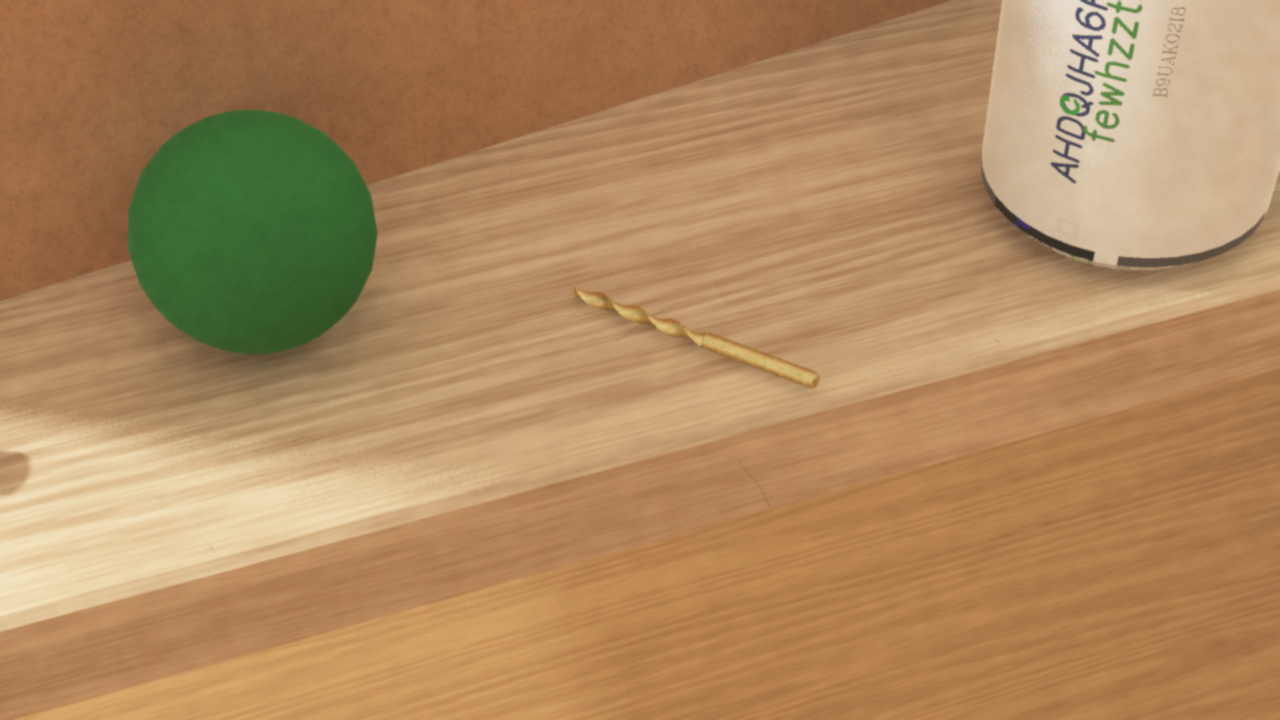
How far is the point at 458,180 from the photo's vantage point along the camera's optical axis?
40.7cm

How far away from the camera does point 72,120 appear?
36.1cm

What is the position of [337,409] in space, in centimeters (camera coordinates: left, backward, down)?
(6.2, -35.3, 1.0)

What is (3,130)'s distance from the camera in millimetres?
355

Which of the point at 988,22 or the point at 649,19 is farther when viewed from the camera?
the point at 988,22

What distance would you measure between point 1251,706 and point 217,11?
119.2 centimetres

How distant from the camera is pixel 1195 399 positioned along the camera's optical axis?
1593 millimetres

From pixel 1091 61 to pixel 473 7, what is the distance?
139 mm

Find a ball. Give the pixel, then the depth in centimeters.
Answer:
(252, 231), 33.0 centimeters

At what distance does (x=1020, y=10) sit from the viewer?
35.1cm

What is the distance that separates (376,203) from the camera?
402 mm

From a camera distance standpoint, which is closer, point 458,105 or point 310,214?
point 310,214

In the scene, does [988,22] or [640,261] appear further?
[988,22]

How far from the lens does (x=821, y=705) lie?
1.360 meters

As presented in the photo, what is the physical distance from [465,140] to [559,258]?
47 mm

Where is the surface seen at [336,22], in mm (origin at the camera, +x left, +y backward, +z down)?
(67, -375, -74)

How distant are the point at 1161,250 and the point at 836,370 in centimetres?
7.5

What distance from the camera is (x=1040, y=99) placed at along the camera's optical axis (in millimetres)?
354
